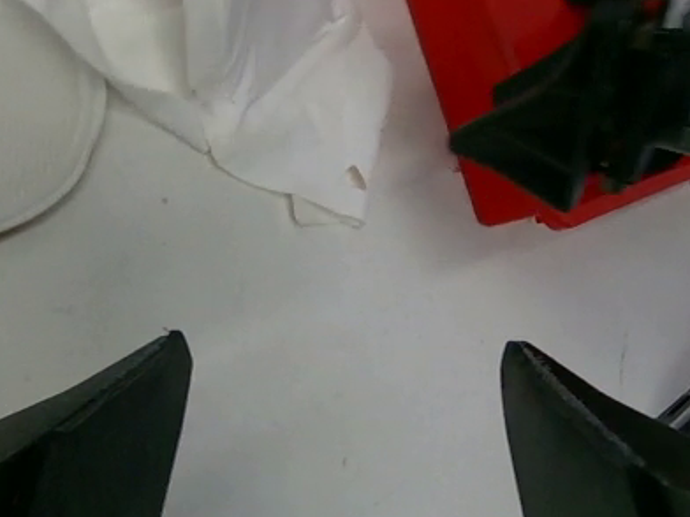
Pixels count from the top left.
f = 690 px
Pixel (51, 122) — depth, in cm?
33.7 cm
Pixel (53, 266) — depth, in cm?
32.5 cm
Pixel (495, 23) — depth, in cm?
44.4 cm
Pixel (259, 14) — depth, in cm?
40.3 cm
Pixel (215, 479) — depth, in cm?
35.1 cm
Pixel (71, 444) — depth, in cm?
9.3 cm
